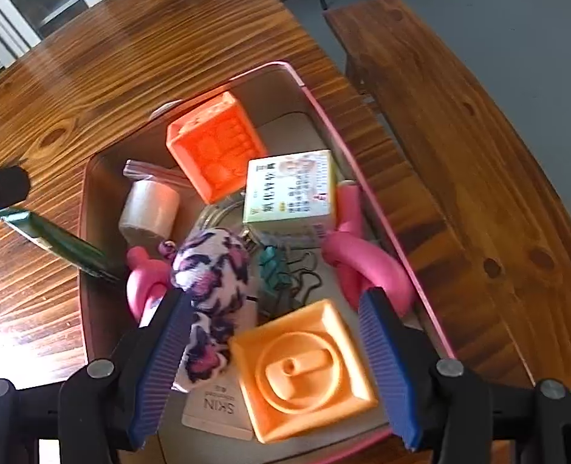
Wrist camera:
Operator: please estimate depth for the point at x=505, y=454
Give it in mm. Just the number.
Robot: 150
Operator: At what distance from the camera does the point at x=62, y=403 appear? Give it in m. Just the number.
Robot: 0.063
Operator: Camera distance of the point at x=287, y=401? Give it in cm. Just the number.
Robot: 15.2
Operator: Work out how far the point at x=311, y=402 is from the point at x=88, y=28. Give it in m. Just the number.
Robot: 0.717
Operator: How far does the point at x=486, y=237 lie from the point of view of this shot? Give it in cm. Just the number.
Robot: 50.3
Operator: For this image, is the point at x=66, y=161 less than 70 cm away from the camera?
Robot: yes
